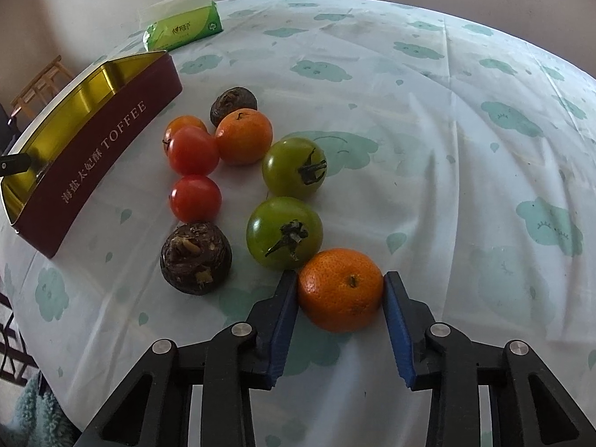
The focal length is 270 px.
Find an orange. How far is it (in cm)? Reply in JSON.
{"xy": [339, 291], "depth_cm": 10.3}
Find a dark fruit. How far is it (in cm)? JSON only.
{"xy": [197, 256], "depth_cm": 11.8}
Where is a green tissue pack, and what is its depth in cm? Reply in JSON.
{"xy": [184, 19], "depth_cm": 30.5}
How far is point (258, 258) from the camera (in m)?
0.123
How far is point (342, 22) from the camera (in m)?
0.353
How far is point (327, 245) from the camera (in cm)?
14.8
